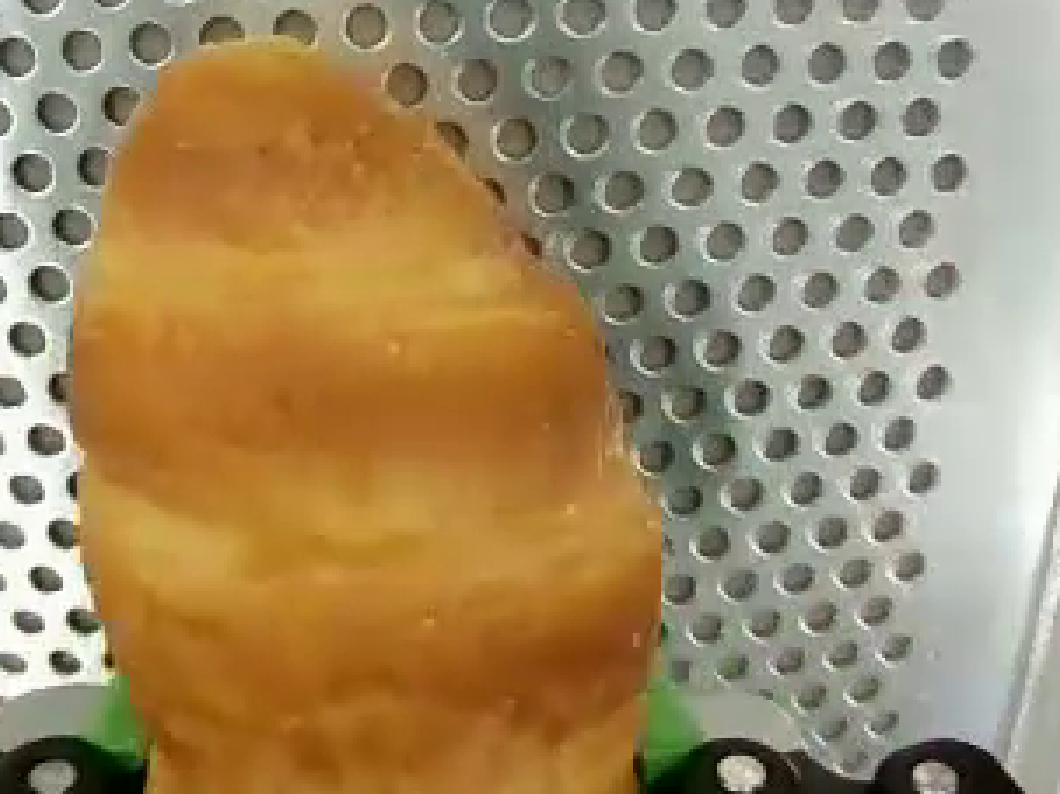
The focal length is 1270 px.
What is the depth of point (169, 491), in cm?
9.7
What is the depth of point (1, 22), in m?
0.140
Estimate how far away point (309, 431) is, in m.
0.094
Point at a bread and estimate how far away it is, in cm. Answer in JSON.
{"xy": [369, 533], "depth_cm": 9.4}
